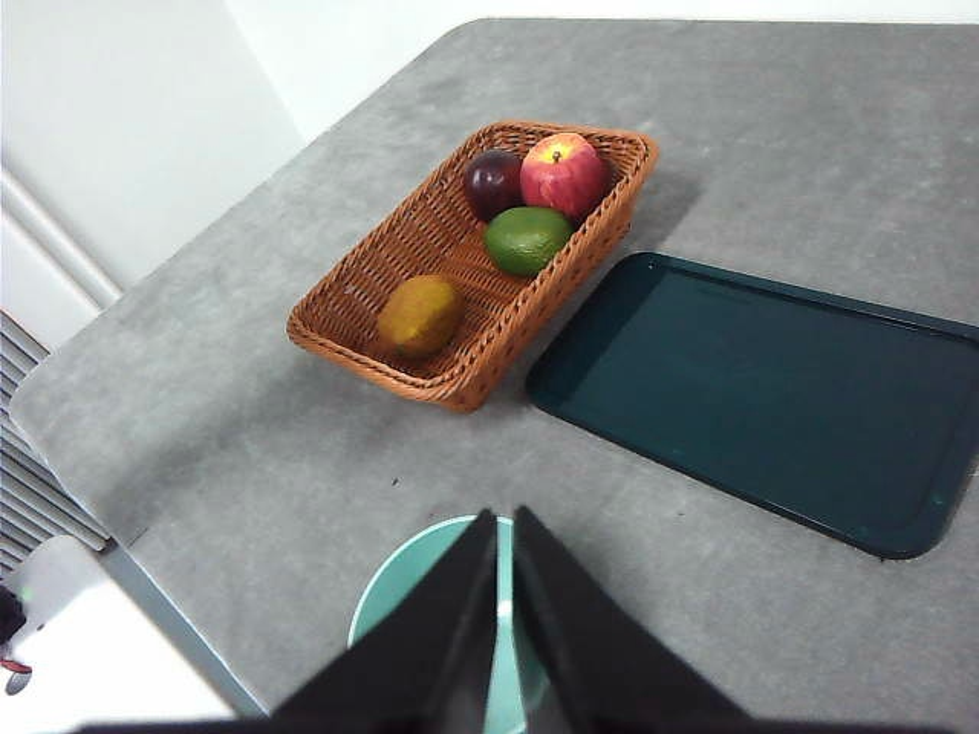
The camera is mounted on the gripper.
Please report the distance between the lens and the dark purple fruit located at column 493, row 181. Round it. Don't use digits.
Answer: fifty-seven centimetres
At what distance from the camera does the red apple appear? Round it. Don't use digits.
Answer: fifty-three centimetres
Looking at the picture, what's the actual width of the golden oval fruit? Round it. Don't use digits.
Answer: six centimetres
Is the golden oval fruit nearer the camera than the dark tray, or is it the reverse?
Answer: the dark tray
